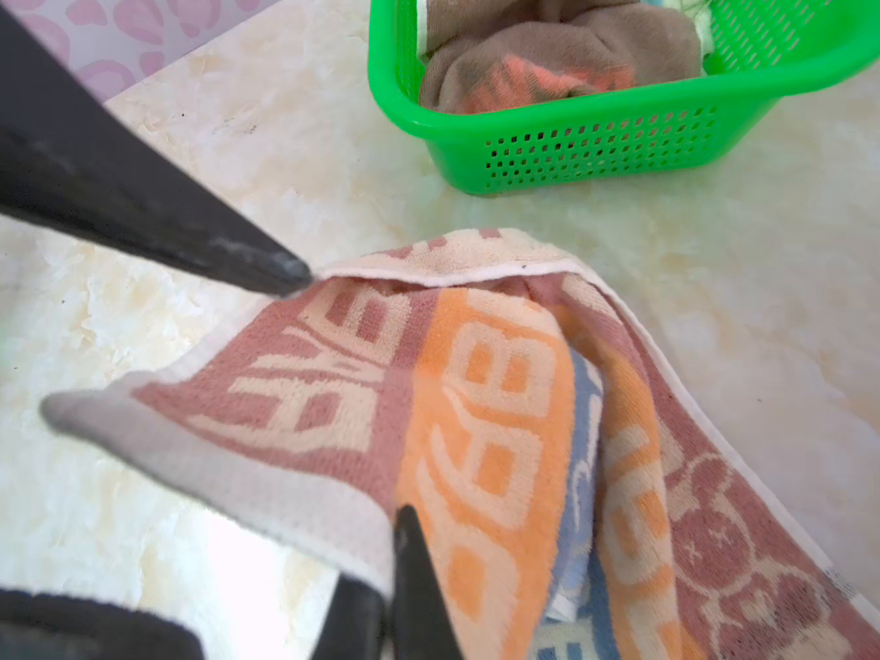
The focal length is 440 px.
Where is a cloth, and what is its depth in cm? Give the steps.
Position in the image: (537, 27)
Edge pixels: (418, 22), (677, 11)
Apparent size = sqrt((677 - 418)^2 + (22 - 11)^2) = 259 px
True size: about 15.8 cm
Depth = focal length * true size / apparent size = 440 * 15.8 / 259 = 26.8 cm
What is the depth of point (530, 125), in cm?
21.9
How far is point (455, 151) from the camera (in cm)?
26.7
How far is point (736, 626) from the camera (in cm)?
19.0
